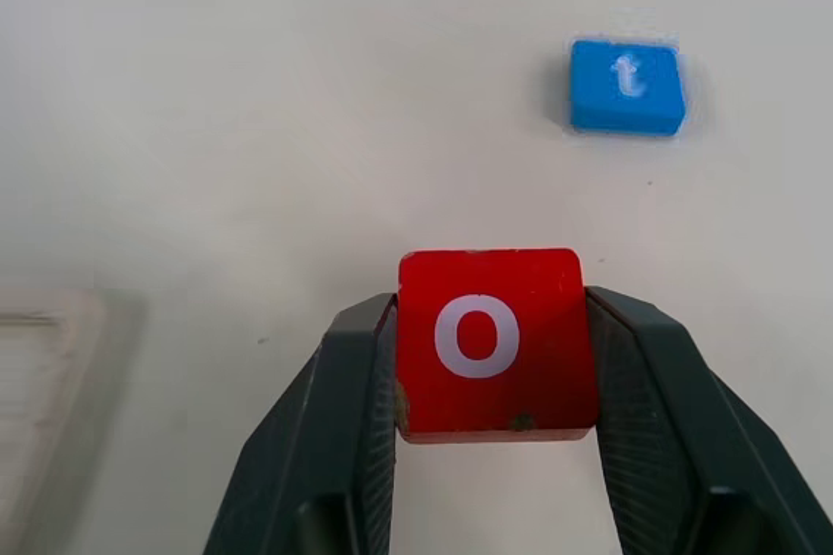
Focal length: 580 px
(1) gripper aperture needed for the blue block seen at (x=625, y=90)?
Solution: 0.031 m
